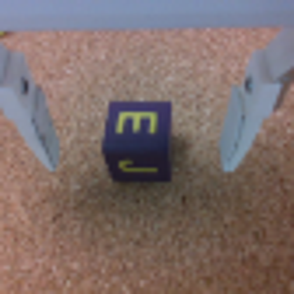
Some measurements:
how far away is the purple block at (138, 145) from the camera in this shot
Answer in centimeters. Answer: 18.3 cm
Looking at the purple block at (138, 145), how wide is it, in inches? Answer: 1.2 in
